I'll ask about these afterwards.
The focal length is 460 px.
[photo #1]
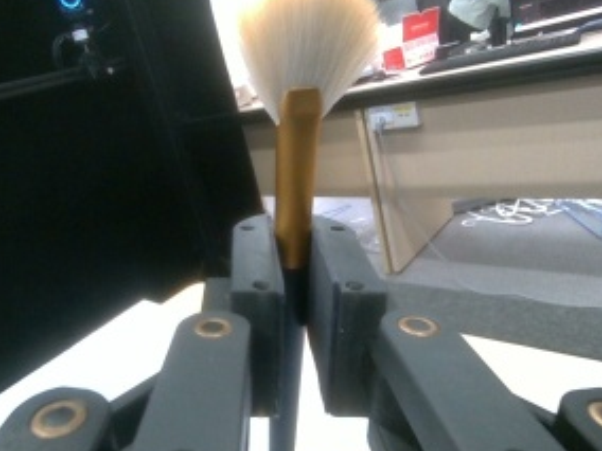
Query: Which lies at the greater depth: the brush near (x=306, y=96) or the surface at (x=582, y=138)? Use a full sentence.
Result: Of the brush near (x=306, y=96) and the surface at (x=582, y=138), the one with the larger depth is the surface at (x=582, y=138).
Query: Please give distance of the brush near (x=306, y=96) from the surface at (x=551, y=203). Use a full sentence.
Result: The distance of the brush near (x=306, y=96) from the surface at (x=551, y=203) is about 7.6 ft.
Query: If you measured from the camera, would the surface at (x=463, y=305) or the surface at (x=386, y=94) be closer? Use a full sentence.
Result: In the depth comparison of the surface at (x=463, y=305) and the surface at (x=386, y=94), the closer one is the surface at (x=386, y=94).
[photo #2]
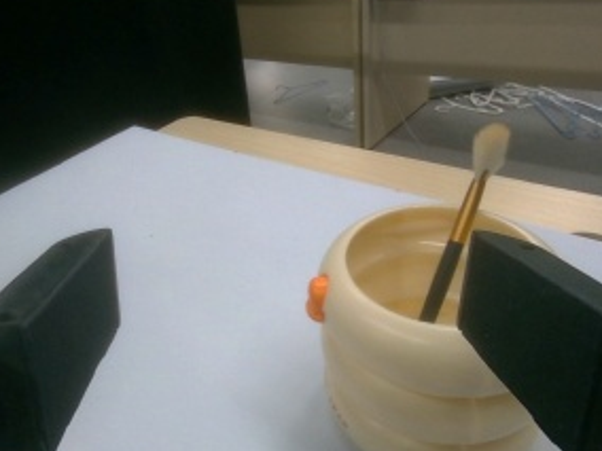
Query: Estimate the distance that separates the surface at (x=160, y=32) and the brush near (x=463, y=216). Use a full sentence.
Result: From the surface at (x=160, y=32) to the brush near (x=463, y=216) it is 4.4 ft.
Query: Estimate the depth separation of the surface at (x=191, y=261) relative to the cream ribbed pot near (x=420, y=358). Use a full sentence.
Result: Taking the cream ribbed pot near (x=420, y=358) as the reference, the surface at (x=191, y=261) is farther away by 0.7 ft.
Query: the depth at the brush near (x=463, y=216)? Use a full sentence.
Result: The range from the camera to the brush near (x=463, y=216) is 0.7 ft.
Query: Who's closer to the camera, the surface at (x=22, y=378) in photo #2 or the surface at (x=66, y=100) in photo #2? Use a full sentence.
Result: Of the surface at (x=66, y=100) in photo #2 and the surface at (x=22, y=378) in photo #2, the one nearer the lens is the surface at (x=22, y=378) in photo #2.
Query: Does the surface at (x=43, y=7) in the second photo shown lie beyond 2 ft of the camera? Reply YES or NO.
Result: YES.
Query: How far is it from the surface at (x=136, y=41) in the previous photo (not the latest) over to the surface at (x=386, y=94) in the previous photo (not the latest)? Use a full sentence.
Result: The vector from the surface at (x=136, y=41) in the previous photo (not the latest) to the surface at (x=386, y=94) in the previous photo (not the latest) has a length of 2.3 ft.
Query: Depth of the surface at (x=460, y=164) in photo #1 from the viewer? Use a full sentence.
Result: The surface at (x=460, y=164) in photo #1 lies at roughly 5.0 ft from the camera.
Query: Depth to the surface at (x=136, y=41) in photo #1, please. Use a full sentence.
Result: From where the picture was taken, the surface at (x=136, y=41) in photo #1 is about 4.1 ft away.
